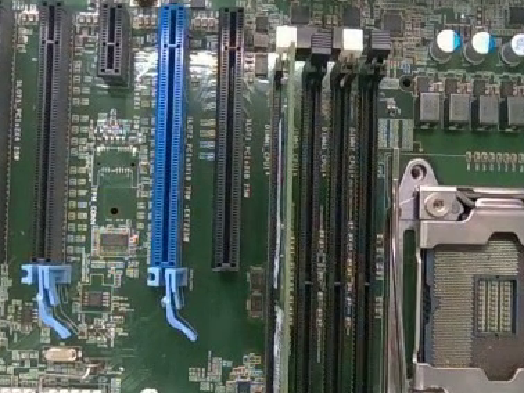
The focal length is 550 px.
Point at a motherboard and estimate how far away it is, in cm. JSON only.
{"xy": [197, 197], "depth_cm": 19.2}
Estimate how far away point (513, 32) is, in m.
0.198
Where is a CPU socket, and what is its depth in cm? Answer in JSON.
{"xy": [498, 320], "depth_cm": 19.2}
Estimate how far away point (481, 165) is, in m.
0.195
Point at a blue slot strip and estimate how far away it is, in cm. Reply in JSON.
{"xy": [165, 273], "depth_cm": 17.8}
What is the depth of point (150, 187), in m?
0.192
